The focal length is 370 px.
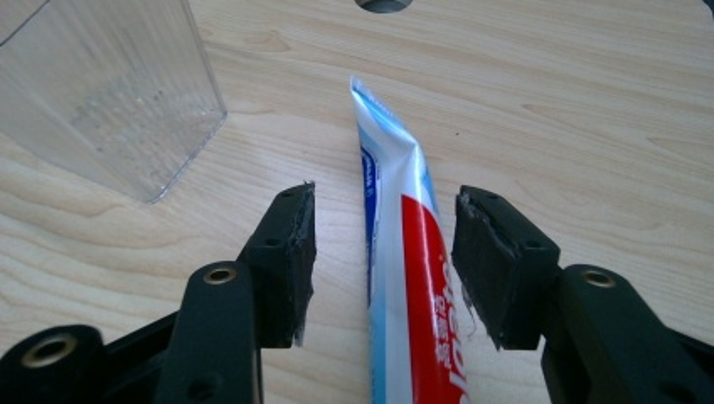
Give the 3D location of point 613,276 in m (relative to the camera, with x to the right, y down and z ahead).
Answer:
(0.048, 0.014, 0.068)

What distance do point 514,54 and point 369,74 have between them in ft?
0.352

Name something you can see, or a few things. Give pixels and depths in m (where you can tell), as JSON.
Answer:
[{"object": "clear plastic box", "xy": [108, 93]}, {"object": "wooden table", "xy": [590, 108], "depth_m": 0.236}]

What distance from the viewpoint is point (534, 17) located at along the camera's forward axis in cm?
28.6

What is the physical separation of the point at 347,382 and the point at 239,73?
0.706ft

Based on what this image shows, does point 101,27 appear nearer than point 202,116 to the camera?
Yes

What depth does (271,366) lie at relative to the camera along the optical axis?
0.538ft

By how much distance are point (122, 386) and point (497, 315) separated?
72 millimetres

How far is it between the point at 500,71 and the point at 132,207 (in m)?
0.253

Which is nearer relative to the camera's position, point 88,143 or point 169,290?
point 88,143

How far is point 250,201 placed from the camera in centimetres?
20.8

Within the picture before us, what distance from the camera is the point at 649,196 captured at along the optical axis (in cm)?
20.2

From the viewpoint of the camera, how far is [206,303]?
62 millimetres

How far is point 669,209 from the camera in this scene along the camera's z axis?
0.198 m

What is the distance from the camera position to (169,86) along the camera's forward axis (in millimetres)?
187

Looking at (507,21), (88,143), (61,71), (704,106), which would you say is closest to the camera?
(61,71)

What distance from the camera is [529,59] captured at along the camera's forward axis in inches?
10.30

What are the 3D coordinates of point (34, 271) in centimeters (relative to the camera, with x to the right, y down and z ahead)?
(-16.8, 3.7, 19.0)
